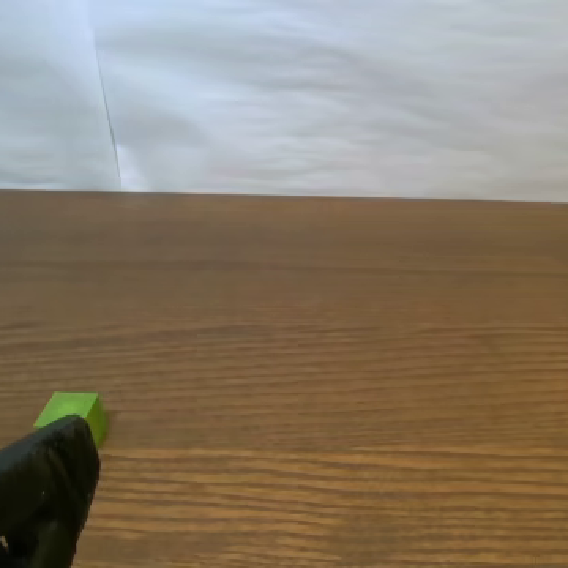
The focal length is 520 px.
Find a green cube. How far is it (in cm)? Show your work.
Location: (70, 403)
Endpoints: (47, 404), (106, 422)
Apparent size = sqrt((106 - 47)**2 + (422 - 404)**2) = 62 px
Physical size ~ 3.4 cm
Depth = focal length * physical size / apparent size = 520 * 3.4 / 62 = 28.5 cm
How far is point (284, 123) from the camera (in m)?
0.59
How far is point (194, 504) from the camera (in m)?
0.28
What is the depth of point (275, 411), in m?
0.34
